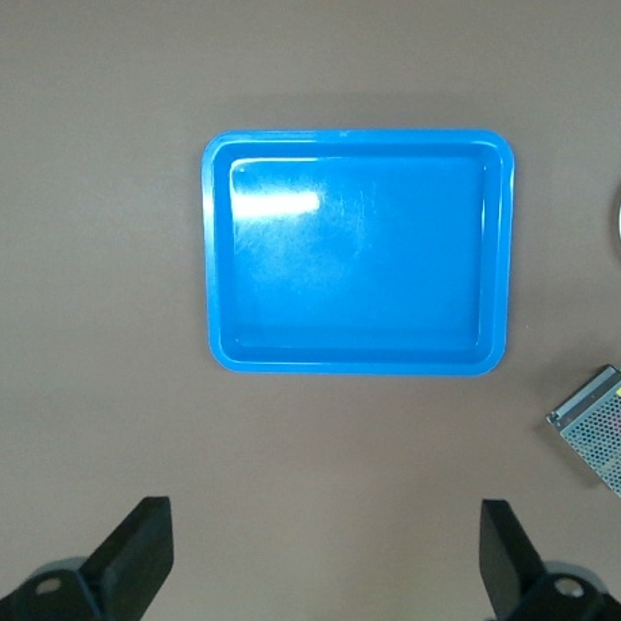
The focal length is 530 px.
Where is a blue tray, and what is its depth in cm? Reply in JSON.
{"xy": [359, 244], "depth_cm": 59.6}
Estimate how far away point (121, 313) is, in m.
0.620
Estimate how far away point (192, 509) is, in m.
0.663
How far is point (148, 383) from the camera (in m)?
0.635
